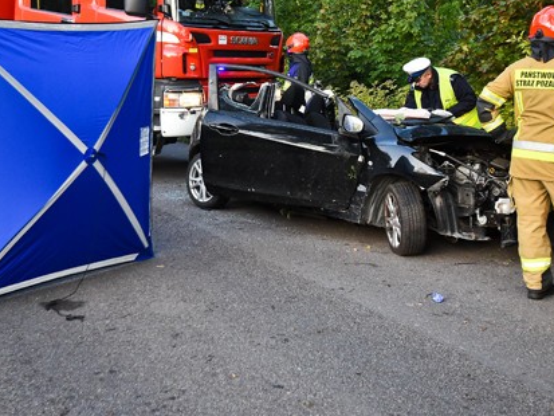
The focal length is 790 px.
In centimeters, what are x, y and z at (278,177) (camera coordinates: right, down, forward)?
(1, -28, 734)

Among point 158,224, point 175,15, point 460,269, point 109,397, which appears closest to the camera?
point 109,397

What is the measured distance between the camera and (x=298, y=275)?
238 inches

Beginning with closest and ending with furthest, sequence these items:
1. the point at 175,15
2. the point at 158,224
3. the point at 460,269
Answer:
the point at 460,269, the point at 158,224, the point at 175,15

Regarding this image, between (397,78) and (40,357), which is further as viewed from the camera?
(397,78)

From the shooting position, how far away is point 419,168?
6.24 metres

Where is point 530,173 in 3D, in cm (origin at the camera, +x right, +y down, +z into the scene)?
(169, -24, 548)

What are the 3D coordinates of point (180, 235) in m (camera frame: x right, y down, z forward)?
(-0.89, 0.25, 7.26)

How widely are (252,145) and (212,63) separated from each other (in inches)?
76.0

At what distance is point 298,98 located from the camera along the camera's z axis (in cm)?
789

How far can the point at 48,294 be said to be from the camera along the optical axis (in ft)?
18.3

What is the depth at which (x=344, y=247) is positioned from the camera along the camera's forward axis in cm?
693

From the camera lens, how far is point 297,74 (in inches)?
348

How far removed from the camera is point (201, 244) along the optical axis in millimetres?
6941

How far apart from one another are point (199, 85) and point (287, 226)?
276 cm

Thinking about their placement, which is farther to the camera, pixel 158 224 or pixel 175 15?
pixel 175 15

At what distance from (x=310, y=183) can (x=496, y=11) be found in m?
2.79

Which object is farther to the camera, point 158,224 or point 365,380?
point 158,224

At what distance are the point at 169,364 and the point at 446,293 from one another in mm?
2206

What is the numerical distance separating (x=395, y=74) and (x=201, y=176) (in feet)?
19.0

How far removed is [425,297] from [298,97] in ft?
9.76

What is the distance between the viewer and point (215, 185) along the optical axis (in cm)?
803

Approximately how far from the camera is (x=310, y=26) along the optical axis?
1460 centimetres
